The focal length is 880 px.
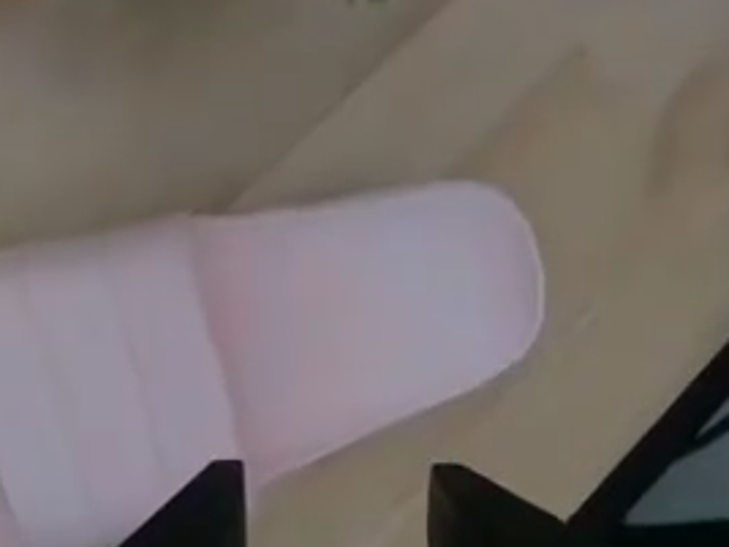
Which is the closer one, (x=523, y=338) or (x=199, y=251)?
(x=199, y=251)

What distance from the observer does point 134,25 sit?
11.43 inches

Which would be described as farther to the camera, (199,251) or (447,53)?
(447,53)

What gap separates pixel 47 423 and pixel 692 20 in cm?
31.5

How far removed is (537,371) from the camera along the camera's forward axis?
372mm

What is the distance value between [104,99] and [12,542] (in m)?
0.144

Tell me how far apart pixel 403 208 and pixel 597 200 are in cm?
10.9

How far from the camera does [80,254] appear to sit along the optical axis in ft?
0.779

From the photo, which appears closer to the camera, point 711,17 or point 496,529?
point 496,529

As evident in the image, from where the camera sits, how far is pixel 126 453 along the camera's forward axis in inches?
9.29

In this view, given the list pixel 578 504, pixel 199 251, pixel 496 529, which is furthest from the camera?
pixel 578 504

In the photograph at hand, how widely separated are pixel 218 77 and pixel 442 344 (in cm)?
12.0

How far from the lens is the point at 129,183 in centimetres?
29.2

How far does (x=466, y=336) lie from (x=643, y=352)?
115 millimetres

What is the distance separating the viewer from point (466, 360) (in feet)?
1.052

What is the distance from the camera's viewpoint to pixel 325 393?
0.977 feet

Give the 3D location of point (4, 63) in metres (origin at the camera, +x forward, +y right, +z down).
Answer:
(0.272, -0.113, -0.066)

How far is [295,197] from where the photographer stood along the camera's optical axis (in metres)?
0.319

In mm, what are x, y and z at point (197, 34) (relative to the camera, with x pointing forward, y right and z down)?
(300, -57, -80)

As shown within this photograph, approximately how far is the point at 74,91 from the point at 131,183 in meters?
0.034

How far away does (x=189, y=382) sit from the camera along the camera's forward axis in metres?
0.241

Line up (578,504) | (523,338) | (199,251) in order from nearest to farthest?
(199,251) → (523,338) → (578,504)

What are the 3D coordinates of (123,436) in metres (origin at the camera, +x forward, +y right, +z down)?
(0.235, -0.067, 0.045)
